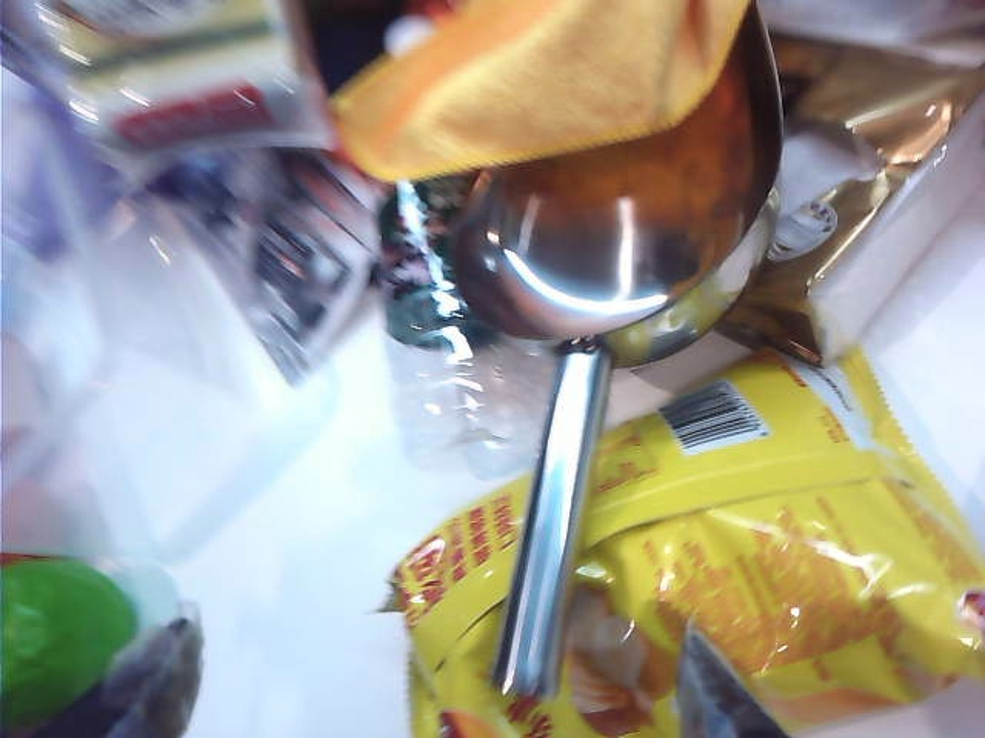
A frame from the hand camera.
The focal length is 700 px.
Q1. The yellow cloth at pixel (517, 80) vs the yellow snack bag at pixel (771, 511), closer to tool tip?
A1. yellow snack bag

